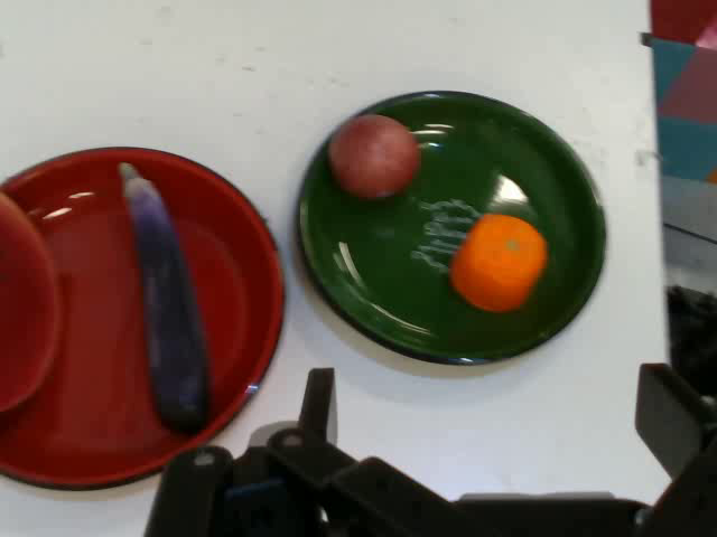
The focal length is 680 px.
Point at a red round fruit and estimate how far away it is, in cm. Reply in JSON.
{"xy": [375, 154], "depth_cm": 47.8}
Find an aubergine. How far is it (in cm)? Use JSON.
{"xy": [169, 303], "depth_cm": 44.7}
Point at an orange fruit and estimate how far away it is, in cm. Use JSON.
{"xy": [499, 263], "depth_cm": 45.1}
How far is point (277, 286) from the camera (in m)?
0.456
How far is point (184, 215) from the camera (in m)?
0.508
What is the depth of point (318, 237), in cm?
48.5
